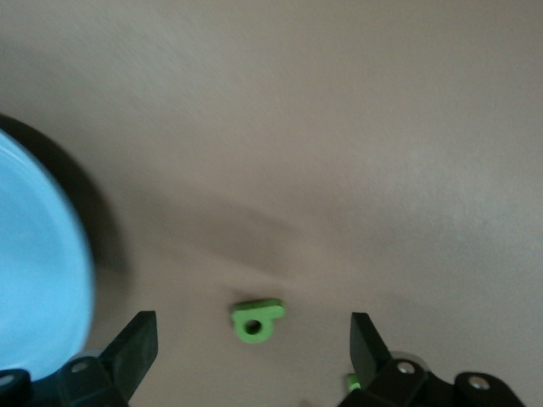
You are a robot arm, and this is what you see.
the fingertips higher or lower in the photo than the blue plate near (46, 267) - lower
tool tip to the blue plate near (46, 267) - 0.134 m
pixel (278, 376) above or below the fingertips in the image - below
